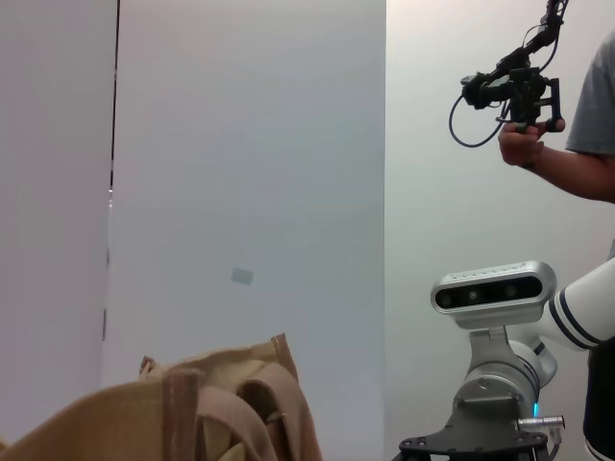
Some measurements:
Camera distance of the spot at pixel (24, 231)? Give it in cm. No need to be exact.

80

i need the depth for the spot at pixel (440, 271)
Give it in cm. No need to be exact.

183

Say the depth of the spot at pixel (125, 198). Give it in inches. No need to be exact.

39

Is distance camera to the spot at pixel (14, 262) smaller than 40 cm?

No

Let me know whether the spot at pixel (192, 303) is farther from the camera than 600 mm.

Yes

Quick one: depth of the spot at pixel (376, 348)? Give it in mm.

864

